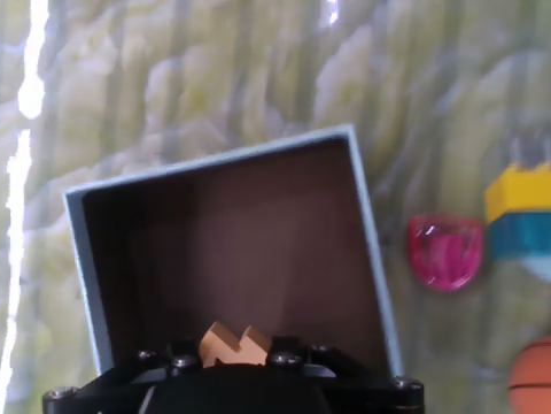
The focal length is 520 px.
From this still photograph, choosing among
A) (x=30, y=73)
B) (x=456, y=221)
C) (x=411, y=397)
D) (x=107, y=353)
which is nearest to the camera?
(x=411, y=397)

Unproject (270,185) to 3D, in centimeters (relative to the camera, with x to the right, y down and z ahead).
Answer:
(-0.3, -1.3, 31.5)

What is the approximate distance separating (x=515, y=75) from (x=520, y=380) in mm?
166

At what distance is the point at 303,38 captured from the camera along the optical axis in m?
0.310

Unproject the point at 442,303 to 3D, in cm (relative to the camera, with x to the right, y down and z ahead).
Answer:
(9.8, 5.6, 31.4)

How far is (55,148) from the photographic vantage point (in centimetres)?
32.4

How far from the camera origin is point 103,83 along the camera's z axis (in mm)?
320

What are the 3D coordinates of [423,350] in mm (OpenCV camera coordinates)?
(87, 85, 317)

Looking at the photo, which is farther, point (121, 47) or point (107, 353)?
point (121, 47)

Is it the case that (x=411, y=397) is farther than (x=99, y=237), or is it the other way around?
(x=99, y=237)

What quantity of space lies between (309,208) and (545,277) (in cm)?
13.5

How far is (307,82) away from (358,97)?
0.104ft

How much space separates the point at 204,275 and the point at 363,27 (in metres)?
0.176

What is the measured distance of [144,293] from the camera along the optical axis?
324 mm

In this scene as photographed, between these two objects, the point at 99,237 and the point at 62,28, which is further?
the point at 62,28

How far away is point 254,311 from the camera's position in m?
0.320

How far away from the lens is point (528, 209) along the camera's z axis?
0.270 m

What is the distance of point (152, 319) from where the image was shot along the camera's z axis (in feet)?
1.064

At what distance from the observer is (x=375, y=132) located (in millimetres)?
311

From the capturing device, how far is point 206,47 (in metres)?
0.314

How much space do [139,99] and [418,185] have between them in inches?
6.99

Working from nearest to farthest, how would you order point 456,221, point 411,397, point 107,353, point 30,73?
1. point 411,397
2. point 107,353
3. point 456,221
4. point 30,73

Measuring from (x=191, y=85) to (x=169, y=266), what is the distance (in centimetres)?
11.3
